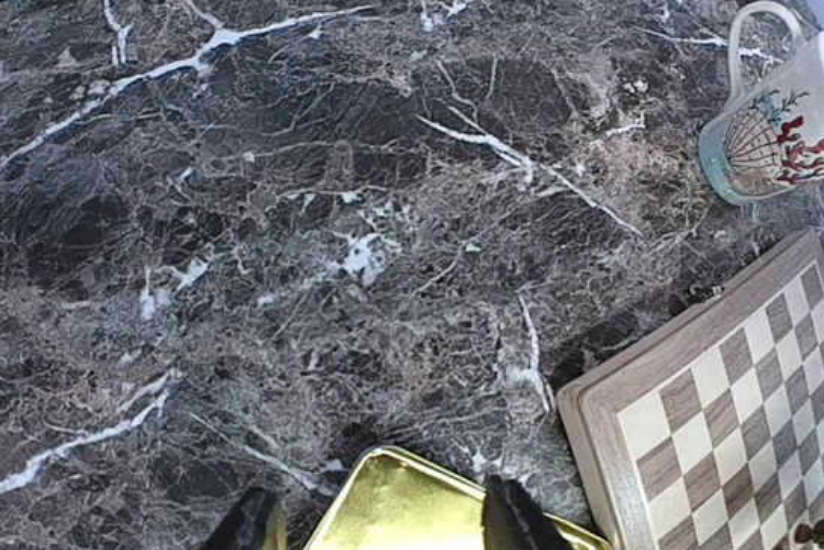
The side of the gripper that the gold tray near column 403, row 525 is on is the right.
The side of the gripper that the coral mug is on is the right.
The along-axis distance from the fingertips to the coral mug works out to 20.6 centimetres.
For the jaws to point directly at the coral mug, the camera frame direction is up.
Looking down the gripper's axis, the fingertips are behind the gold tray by 9.8 centimetres.
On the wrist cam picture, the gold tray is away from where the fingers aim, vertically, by 15.3 centimetres down.
